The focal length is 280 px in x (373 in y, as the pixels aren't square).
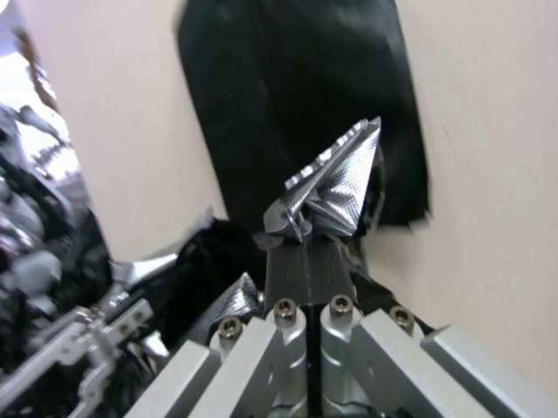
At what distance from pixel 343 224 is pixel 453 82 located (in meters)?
0.329

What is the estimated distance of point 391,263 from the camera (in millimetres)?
473

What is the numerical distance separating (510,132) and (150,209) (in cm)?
63.5

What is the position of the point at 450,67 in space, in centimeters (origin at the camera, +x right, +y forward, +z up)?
(22.3, 36.4, 14.1)

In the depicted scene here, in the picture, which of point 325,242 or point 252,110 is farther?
point 252,110

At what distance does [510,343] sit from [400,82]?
1.249ft

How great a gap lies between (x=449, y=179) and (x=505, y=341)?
230 millimetres

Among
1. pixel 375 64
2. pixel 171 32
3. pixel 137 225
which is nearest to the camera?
pixel 375 64

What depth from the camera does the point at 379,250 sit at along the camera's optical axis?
1.549 feet

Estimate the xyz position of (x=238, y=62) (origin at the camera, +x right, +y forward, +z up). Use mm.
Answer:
(-57, 395, 157)

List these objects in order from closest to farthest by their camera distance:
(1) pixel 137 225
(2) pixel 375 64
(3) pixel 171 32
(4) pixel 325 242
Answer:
(4) pixel 325 242
(2) pixel 375 64
(3) pixel 171 32
(1) pixel 137 225

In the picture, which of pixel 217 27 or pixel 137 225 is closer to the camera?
pixel 217 27

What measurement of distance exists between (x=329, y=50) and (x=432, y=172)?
0.674 feet

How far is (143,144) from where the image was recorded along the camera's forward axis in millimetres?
567

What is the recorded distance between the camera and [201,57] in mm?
416

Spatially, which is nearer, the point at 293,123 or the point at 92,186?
the point at 293,123

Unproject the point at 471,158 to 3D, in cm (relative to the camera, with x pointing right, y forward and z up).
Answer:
(26.7, 38.8, 5.6)

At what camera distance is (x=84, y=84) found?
576mm

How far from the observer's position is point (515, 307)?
0.430 meters

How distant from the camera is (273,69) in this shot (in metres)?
0.378

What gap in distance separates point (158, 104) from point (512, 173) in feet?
1.874

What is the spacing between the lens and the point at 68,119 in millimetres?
625

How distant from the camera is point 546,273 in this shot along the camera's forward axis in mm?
402
